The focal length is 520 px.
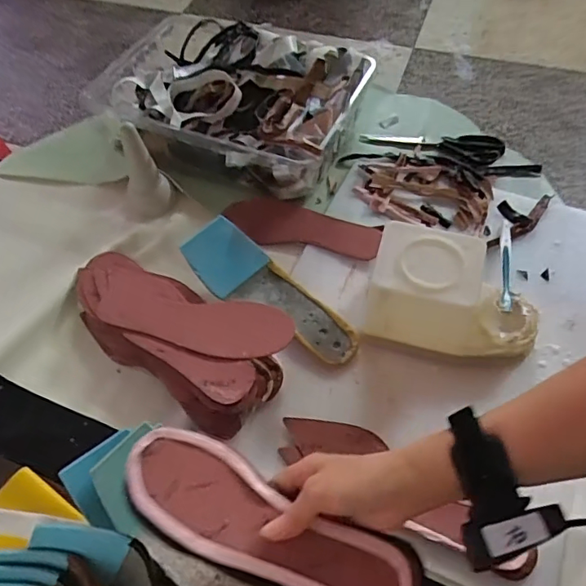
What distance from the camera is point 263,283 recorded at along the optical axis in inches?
26.70

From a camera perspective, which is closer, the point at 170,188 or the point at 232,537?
the point at 232,537

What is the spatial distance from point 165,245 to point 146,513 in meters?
0.375

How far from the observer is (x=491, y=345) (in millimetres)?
581

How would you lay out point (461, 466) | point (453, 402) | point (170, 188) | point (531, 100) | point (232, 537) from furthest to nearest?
point (531, 100) → point (170, 188) → point (453, 402) → point (232, 537) → point (461, 466)

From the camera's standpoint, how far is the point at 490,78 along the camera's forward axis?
6.578ft

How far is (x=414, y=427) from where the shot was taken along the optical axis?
562 millimetres

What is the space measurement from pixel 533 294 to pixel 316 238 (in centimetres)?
28.6

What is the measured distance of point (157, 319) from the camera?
0.598 m

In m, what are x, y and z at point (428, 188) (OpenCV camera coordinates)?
(0.193, -0.150, 0.741)

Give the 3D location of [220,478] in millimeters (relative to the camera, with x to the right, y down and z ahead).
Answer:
(-59, 152, 425)

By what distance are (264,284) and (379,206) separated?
0.204m

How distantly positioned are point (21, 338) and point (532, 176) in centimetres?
74.4

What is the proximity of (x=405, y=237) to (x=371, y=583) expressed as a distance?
0.343 m

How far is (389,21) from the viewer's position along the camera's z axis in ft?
7.050

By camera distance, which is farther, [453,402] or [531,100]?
[531,100]

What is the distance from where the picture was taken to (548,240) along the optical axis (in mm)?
687

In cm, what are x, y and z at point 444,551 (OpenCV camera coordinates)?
(14.2, 24.2, 48.8)

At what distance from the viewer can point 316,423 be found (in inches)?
22.30

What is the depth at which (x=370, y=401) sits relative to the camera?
1.914ft

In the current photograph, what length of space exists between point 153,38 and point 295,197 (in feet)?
1.237

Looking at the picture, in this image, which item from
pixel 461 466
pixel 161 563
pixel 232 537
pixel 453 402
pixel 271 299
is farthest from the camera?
pixel 271 299

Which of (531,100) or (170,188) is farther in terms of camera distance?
(531,100)
